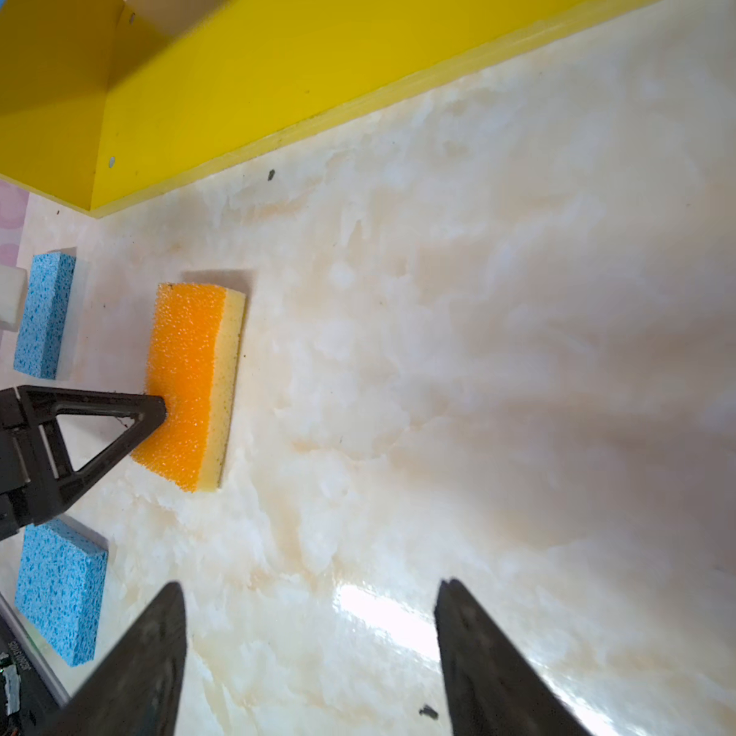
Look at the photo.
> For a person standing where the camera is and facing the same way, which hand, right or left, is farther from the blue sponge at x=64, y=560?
right
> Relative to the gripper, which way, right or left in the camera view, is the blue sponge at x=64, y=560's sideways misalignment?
left
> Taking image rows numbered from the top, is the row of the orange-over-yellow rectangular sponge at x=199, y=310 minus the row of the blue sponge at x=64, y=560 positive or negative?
negative
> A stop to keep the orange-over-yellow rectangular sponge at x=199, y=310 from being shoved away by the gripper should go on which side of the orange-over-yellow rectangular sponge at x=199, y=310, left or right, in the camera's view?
left
